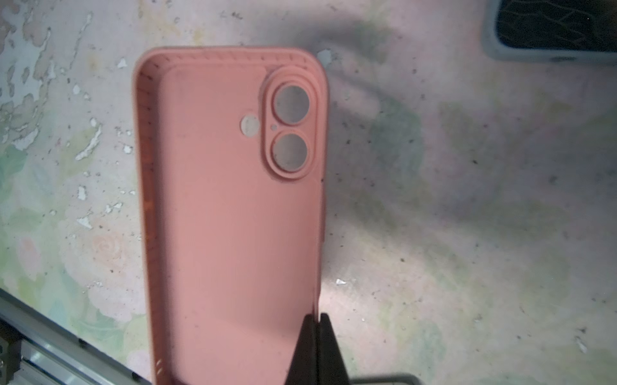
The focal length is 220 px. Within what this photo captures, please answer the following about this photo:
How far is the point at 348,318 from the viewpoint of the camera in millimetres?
160

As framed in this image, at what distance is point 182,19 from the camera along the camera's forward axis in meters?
0.14

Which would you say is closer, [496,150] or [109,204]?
[496,150]

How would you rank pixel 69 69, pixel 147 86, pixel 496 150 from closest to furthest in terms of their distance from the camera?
1. pixel 147 86
2. pixel 496 150
3. pixel 69 69

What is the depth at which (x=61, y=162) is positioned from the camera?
0.602 ft

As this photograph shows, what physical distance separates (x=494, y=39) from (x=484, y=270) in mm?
124

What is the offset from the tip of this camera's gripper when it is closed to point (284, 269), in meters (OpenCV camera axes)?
(-0.012, -0.021, 0.007)

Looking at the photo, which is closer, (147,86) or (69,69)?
(147,86)

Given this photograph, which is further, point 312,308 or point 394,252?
point 394,252

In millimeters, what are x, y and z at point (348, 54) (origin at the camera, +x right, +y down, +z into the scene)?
(21, -82, 129)

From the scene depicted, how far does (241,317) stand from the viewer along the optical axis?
11.0cm

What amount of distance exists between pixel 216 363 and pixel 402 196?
141 millimetres

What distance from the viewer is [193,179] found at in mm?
102

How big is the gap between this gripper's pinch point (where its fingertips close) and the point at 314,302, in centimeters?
0.9

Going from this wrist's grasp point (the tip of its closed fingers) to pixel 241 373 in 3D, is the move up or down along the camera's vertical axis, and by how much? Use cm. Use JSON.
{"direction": "down", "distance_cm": 3.6}

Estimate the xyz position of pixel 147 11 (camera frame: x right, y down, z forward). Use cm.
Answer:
(-11.2, -12.0, 14.6)

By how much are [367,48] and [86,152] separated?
0.744ft

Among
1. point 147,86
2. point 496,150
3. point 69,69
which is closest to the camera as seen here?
point 147,86

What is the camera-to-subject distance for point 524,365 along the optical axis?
14.3cm

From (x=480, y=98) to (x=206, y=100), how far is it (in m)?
0.14

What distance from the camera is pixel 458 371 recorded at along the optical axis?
15.3 centimetres

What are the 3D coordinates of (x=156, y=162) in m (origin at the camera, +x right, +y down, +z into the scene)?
(-0.074, -0.017, 0.102)

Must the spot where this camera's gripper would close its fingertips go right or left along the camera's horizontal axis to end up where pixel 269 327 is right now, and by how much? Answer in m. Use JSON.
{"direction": "left", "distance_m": 0.021}

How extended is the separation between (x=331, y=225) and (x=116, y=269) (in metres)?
0.20

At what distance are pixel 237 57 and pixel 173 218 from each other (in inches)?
2.96

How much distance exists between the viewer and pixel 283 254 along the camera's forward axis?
0.330 feet

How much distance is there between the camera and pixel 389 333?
0.16 m
